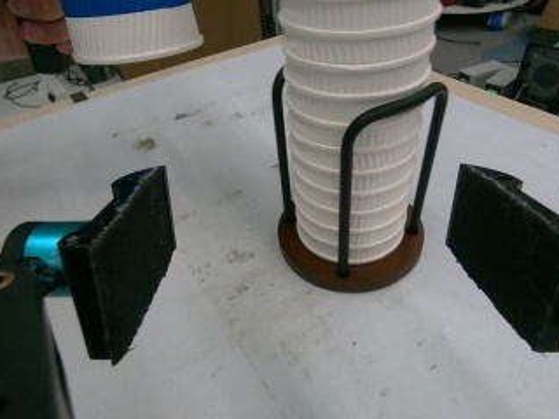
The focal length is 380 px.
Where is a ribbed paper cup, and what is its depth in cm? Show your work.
Pixel: (130, 30)
Endpoints: (70, 32), (198, 32)
Span in the image = 198 − 70 = 128 px
Real span ≈ 6.9 cm
Depth = focal length × real span ÷ span in the image = 380 × 6.9 ÷ 128 = 20.5 cm
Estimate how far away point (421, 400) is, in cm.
19.8
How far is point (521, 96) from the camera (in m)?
1.416
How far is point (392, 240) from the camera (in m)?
0.251
